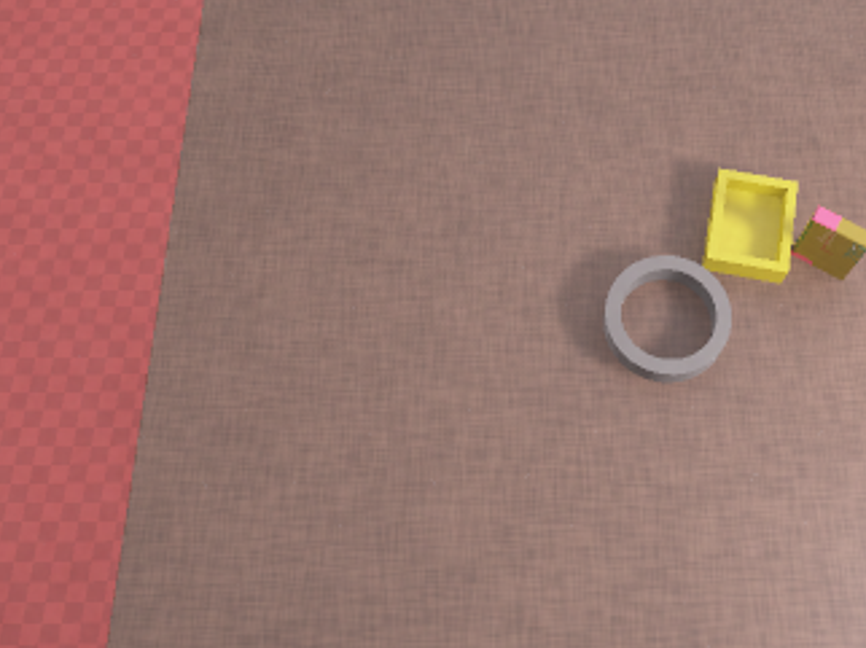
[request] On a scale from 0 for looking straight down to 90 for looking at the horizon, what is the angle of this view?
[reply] Approx. 20°.
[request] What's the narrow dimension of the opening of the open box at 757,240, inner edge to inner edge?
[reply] Approx. 50 millimeters.
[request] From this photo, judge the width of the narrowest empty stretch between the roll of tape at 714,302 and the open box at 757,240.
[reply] Approx. 8 millimeters.
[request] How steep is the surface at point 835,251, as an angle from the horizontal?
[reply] Approx. 90°.
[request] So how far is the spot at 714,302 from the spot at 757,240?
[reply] Approx. 76 millimeters.
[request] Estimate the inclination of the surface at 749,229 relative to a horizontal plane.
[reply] Approx. 0°.
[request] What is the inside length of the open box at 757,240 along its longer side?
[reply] Approx. 68 millimeters.
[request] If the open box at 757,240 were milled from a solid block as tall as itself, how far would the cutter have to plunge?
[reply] Approx. 17 millimeters.
